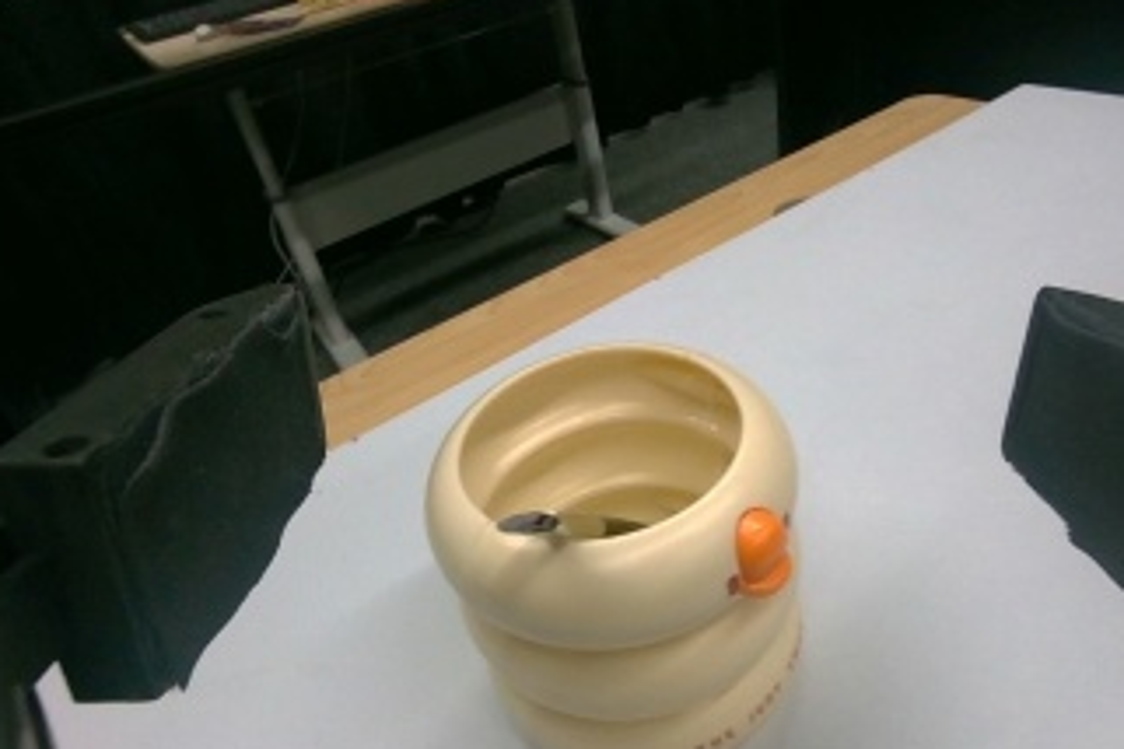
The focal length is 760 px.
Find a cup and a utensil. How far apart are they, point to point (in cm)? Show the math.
Cup: at (625, 561), depth ~ 17.4 cm
Utensil: at (547, 526), depth ~ 15.9 cm
Offset across the image ~ 2.0 cm
Depth offset = 17.4 - 15.9 = 1.5 cm
Straight-line distance = sqrt(offset across the image**2 + depth offset**2) = sqrt(2.0**2 + 1.5**2) = 2.5 cm
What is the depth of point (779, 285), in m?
0.444
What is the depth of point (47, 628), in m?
0.062
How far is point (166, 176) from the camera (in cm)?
175.9
